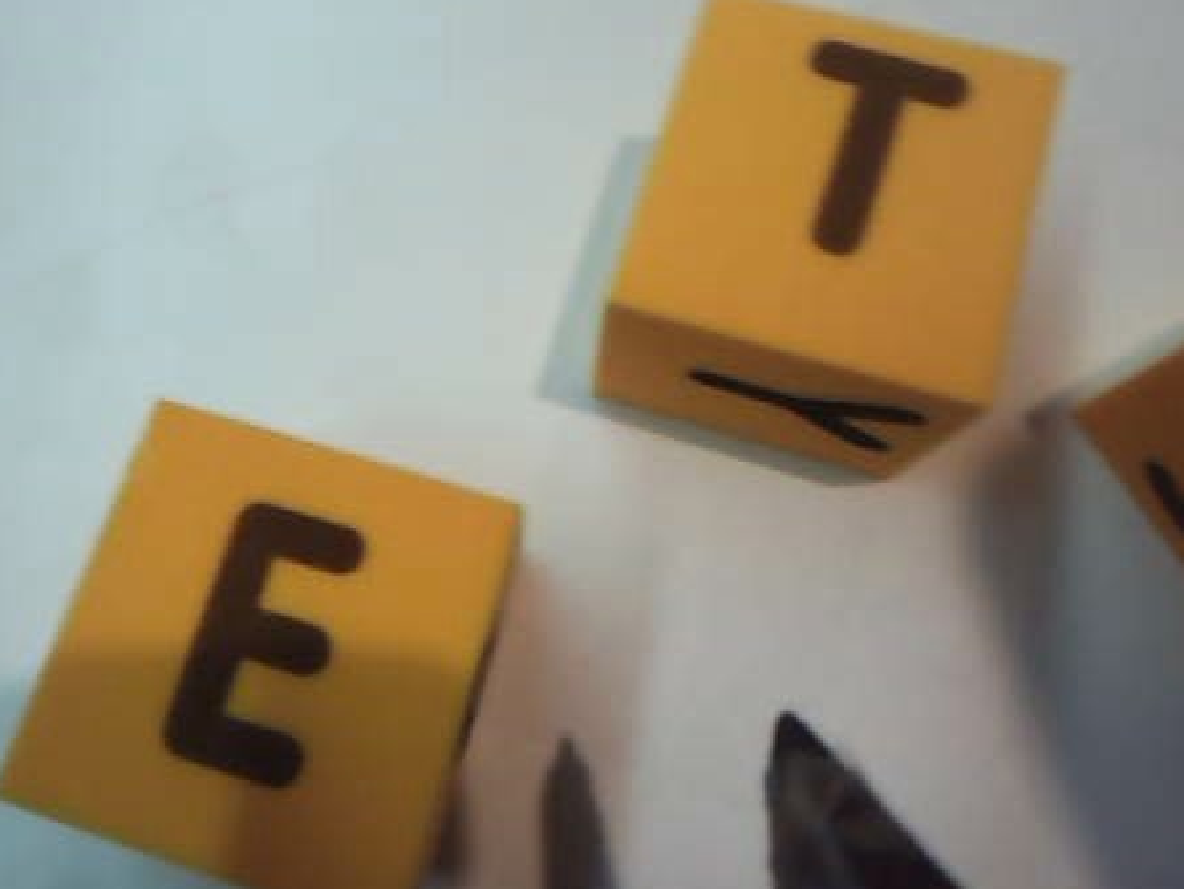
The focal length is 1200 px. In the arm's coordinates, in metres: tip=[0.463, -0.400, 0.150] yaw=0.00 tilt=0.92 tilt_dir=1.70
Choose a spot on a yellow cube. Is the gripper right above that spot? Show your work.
Yellow cube: pixel (256, 696)
Where the gripper would land: (446, 766)
Gap right in the picture ≈ -0.023 m
Gap up in the picture ≈ 0.007 m
Picture right, in the arm's axes = (cos(yaw), sin(yaw)) = (cos(0.00), sin(0.00)) = (1.000, 0.000)
Picture up, in the arm's axes = (-sin(yaw), cos(yaw)) = (0.000, 1.000)
Move = gap right · picture right + gap up · picture up = -0.023 · (1.000, 0.000) + 0.007 · (0.000, 1.000) = (-0.023, 0.007) m
Goal = tip + move = (0.463, -0.400) + (-0.023, 0.007) = (0.440, -0.393) m
Length of the move = √((-0.023)² + 0.007²) = 0.024 m
Lined up (within 0.02 m)? 0.024 ≥ 0.02, so no
